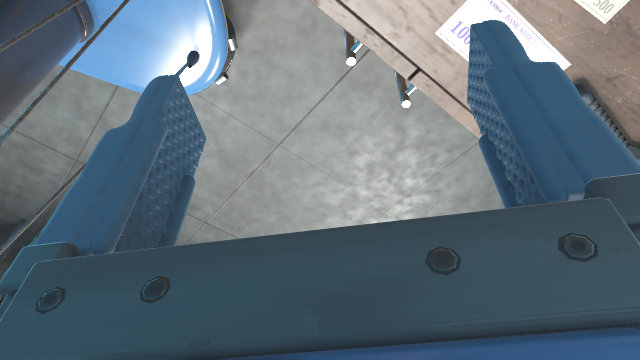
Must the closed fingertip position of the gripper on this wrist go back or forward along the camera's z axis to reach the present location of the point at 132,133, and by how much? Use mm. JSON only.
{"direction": "back", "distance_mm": 29}

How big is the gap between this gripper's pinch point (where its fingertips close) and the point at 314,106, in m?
1.38

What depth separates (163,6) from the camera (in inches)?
39.78

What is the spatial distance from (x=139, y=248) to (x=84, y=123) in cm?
167.7

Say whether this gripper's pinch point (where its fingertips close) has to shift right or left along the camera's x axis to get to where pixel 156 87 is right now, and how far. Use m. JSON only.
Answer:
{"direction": "left", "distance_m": 0.054}

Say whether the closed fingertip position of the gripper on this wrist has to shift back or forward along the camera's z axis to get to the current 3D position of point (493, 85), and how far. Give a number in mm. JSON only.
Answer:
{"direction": "back", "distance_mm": 40}

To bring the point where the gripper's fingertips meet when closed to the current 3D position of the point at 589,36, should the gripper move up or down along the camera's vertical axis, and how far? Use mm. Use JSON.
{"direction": "up", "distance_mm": 114}

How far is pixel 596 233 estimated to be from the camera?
0.197 ft

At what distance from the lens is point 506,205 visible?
11.0 centimetres

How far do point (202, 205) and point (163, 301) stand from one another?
1846 mm

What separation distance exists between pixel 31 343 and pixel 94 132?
68.06 inches

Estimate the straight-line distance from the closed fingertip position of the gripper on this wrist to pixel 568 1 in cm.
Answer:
38.7

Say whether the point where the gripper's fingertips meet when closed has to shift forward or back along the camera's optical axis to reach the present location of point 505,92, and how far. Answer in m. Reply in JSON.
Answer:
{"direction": "back", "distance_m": 0.044}

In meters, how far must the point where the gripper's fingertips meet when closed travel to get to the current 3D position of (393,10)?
0.32

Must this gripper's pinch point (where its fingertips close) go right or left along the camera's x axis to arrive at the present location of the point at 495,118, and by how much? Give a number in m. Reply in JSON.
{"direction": "right", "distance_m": 0.046}

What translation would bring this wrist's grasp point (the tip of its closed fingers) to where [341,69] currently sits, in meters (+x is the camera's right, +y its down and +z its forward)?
(0.067, -0.324, 1.261)

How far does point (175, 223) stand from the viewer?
127 millimetres

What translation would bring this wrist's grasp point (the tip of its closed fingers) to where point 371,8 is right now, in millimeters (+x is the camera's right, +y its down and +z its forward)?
(49, -136, 278)

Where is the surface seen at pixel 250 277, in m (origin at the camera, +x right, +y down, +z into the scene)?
(-0.010, 0.015, 0.066)

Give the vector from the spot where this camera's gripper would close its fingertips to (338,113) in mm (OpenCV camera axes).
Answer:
(63, -199, 1375)
